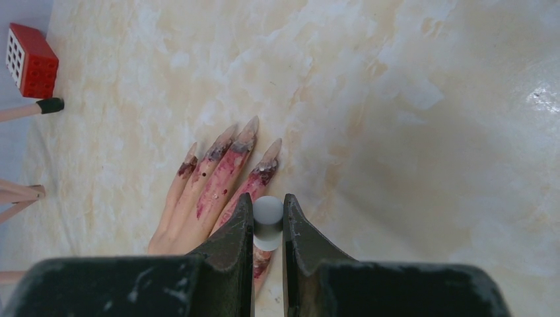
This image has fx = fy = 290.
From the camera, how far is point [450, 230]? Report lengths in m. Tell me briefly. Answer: About 0.128 m.
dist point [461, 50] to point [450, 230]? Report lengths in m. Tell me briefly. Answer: Around 0.079 m, point to point.
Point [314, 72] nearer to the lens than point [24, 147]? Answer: yes
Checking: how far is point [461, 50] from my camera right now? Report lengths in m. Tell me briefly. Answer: Maybe 0.122 m.
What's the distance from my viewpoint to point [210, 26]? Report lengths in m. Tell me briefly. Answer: Estimated at 0.211 m.
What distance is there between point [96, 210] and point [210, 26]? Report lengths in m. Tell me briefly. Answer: Close to 0.268 m.
